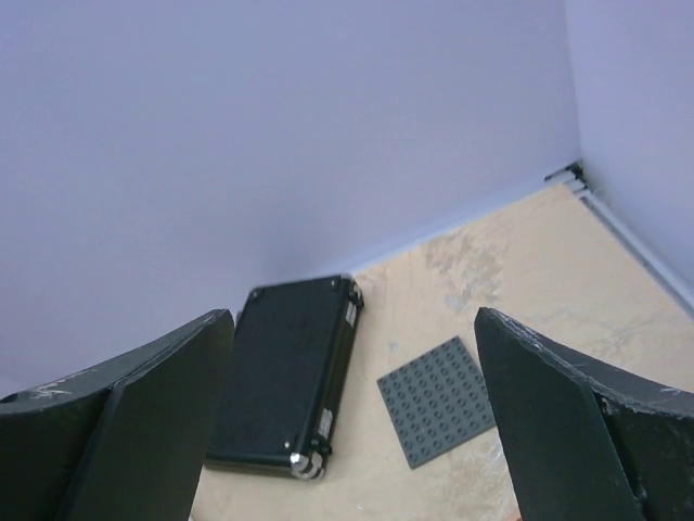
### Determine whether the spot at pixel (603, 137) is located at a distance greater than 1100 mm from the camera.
No

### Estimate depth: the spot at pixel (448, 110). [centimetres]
61.5

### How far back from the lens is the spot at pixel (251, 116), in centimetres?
58.4

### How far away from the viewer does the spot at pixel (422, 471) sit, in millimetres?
487

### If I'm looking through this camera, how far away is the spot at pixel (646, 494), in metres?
0.065

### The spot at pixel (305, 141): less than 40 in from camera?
Yes

